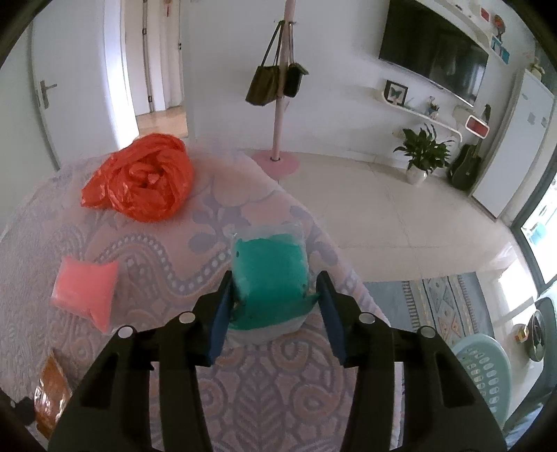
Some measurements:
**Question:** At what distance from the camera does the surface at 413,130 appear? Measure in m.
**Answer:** Roughly 1.411 m from the viewpoint.

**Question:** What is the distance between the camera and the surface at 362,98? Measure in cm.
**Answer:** About 127.9 cm.

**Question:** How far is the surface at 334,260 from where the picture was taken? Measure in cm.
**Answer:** Its depth is about 14.9 cm.

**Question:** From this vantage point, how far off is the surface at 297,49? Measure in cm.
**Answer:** Somewhere near 103.7 cm.

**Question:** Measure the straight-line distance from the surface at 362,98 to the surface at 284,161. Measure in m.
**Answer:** The distance is about 0.766 m.

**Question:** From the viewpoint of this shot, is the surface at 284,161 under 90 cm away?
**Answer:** No.

